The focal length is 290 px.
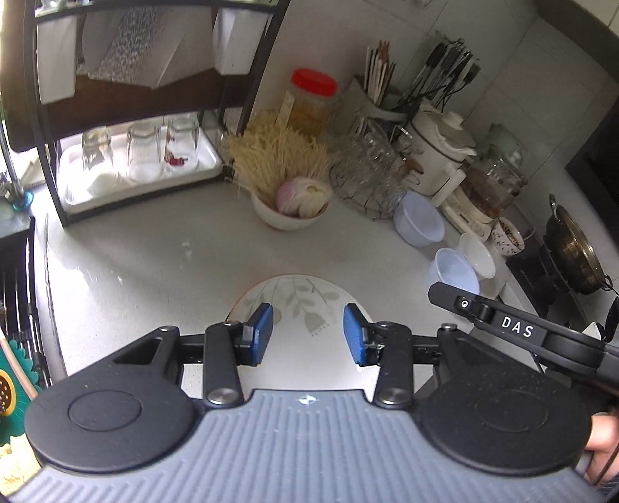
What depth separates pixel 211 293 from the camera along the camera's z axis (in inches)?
13.47

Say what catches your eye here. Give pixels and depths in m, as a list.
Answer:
- countertop (155, 263): 0.334 m

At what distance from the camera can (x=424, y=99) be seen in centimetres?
67.9

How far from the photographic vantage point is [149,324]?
0.940 feet

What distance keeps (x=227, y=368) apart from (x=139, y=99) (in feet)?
1.326

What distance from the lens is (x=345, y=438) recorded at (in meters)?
0.047

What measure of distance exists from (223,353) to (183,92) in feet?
1.325

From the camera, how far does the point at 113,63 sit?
0.205 m

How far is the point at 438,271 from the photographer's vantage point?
0.467 m

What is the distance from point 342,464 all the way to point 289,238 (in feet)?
1.347

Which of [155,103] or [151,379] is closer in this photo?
[151,379]

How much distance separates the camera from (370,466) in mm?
39

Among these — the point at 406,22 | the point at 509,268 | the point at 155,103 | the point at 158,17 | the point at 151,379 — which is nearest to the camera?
the point at 151,379

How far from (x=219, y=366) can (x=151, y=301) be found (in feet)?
0.931

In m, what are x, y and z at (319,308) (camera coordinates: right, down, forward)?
(0.012, 0.078, 0.354)

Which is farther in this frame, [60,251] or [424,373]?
[424,373]

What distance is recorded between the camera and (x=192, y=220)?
0.395 meters

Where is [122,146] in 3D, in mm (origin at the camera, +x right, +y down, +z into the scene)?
(-283, -148, 353)
